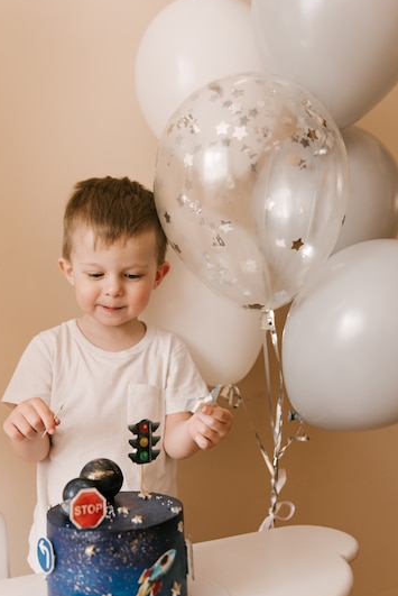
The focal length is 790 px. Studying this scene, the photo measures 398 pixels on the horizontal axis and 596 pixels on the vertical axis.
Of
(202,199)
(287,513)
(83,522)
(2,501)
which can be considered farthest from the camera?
(287,513)

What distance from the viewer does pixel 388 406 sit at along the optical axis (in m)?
1.05

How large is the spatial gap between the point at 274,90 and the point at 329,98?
14 centimetres

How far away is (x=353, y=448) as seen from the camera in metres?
1.69

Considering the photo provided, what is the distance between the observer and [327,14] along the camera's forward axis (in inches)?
41.5

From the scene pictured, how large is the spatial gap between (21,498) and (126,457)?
25cm

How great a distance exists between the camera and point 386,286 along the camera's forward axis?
103 cm

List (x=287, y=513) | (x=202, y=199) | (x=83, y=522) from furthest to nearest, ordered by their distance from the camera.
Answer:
1. (x=287, y=513)
2. (x=202, y=199)
3. (x=83, y=522)

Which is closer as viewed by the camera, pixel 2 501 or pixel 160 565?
pixel 160 565

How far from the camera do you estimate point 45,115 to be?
52.2 inches

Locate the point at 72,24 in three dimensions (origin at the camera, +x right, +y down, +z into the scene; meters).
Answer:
(-0.21, -0.46, 1.35)

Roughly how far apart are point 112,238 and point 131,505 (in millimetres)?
426

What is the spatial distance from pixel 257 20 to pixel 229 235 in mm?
329

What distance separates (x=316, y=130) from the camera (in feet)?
3.39

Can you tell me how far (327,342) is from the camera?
105 cm

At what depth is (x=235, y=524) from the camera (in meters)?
1.55

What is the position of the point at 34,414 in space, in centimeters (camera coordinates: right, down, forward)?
(-21, 15, 100)

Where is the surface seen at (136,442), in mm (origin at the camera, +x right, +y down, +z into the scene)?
(-71, 163, 887)

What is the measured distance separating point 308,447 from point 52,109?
84 cm

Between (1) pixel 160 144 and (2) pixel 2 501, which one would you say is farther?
(2) pixel 2 501

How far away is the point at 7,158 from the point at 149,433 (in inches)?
24.1

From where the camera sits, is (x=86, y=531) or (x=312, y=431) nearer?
(x=86, y=531)

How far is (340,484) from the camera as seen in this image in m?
1.68
